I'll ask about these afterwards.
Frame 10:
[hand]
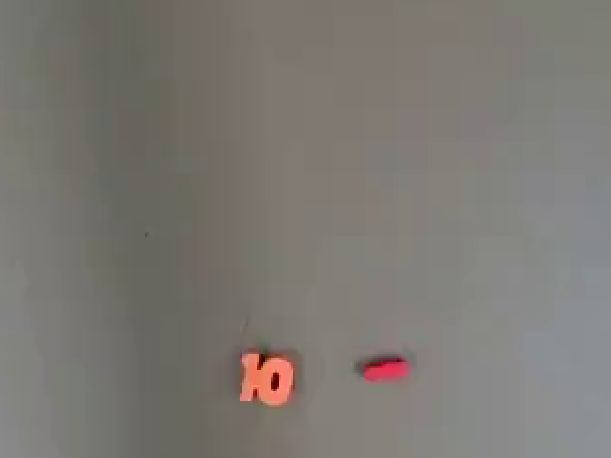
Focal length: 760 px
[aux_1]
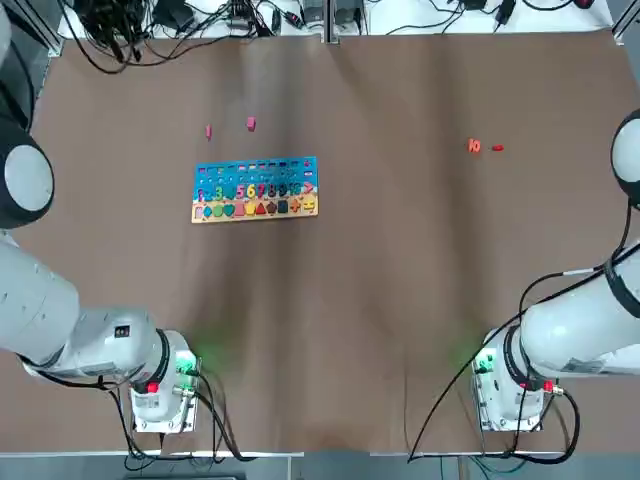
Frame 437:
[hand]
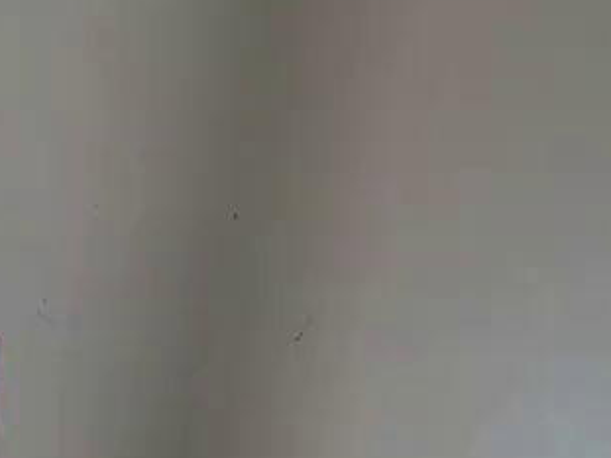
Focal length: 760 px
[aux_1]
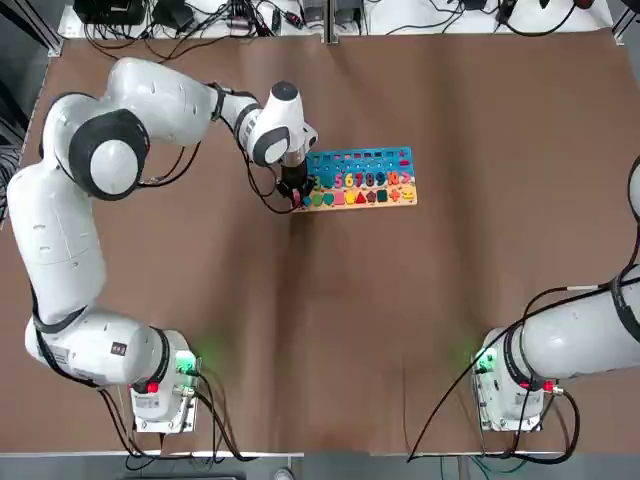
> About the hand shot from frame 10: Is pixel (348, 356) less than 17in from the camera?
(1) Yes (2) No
2
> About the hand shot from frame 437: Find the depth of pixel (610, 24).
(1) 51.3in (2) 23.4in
2
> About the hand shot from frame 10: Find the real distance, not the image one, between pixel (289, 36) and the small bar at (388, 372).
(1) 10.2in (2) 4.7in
1
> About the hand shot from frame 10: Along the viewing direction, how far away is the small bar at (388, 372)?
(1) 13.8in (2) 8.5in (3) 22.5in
3
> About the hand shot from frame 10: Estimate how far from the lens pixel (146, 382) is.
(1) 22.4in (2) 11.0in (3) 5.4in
1
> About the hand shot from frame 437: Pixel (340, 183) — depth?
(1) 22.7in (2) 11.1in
1
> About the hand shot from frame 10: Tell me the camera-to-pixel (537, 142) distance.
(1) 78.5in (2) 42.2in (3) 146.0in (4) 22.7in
4
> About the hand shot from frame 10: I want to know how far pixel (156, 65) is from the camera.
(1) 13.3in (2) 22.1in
2
